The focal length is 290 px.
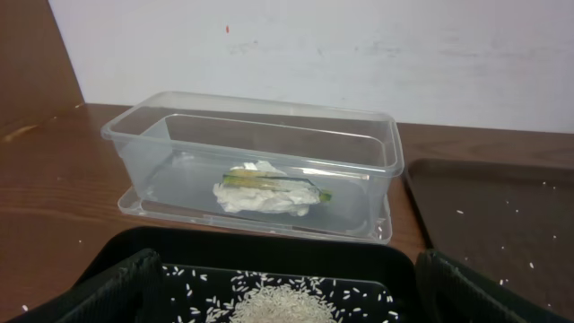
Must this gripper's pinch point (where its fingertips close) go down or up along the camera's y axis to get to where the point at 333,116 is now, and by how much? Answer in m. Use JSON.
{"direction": "up", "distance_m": 0.093}

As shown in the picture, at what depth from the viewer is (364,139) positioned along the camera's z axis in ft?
1.231

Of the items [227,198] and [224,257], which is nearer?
[224,257]

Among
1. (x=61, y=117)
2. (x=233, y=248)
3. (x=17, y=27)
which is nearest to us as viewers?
(x=233, y=248)

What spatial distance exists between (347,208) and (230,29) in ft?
1.389

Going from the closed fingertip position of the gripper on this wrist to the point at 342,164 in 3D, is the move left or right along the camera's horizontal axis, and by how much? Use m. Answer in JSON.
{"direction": "right", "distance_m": 0.049}

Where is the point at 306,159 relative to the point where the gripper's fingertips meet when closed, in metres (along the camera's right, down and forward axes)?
(0.017, -0.037, 0.174)

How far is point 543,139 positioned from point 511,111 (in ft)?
0.246

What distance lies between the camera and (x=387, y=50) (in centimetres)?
53.6

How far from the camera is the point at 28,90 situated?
0.555 m

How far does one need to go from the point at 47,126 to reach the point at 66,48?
0.177m

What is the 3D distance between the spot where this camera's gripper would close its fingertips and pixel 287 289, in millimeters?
189

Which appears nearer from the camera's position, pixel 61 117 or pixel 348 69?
pixel 348 69

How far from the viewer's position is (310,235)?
32.2 cm

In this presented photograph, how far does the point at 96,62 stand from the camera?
2.017 ft

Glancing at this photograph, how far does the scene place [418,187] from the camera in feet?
1.324

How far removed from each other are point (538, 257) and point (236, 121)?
0.384m

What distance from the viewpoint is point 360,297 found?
10.27 inches

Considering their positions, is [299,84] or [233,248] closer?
[233,248]

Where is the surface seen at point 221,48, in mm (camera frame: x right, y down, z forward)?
(-132, -224, 568)

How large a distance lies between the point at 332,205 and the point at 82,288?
0.826 feet

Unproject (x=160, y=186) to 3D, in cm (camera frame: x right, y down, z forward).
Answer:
(-15.1, 2.8, 34.1)

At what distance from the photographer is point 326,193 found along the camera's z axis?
293mm

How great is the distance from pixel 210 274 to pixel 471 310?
0.835 ft

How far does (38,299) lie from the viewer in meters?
0.257

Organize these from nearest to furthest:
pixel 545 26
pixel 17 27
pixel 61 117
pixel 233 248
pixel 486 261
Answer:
pixel 233 248 → pixel 486 261 → pixel 545 26 → pixel 17 27 → pixel 61 117

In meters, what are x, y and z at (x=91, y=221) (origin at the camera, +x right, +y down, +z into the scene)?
(-0.234, 0.069, 0.341)
